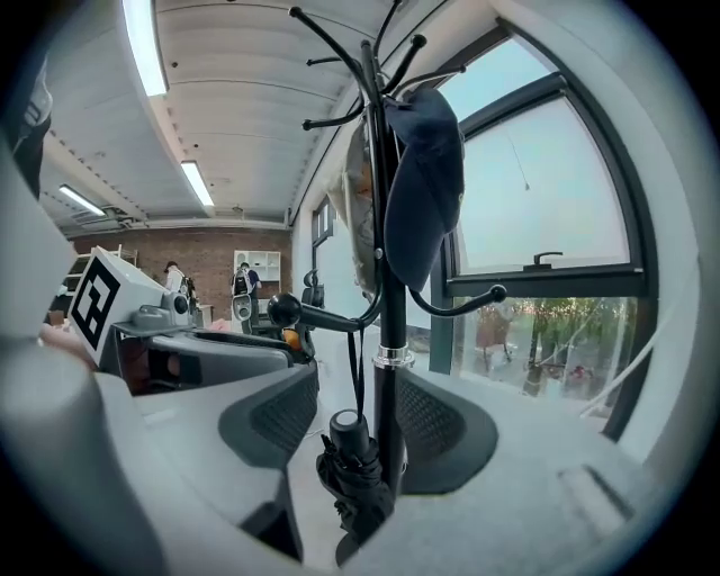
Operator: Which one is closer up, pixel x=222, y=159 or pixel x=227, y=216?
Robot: pixel x=222, y=159
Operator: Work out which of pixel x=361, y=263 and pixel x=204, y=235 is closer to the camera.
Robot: pixel x=361, y=263
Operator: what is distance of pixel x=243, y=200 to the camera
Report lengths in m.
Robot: 2.8 m
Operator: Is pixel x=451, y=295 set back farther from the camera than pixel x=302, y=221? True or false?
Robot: false
